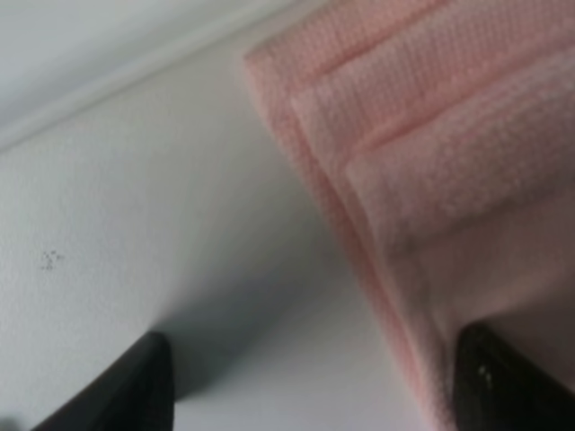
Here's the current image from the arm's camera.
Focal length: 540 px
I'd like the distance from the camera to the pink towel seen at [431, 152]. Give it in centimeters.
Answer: Roughly 9.8 centimeters.
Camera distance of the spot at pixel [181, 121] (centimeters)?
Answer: Roughly 9.8 centimeters.
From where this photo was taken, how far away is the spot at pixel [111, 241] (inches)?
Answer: Roughly 4.2 inches.
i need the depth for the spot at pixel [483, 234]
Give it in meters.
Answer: Roughly 0.104 meters.
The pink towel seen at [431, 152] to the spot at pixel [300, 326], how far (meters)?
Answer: Roughly 0.045 meters.
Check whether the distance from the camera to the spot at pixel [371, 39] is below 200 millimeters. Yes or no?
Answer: Yes.
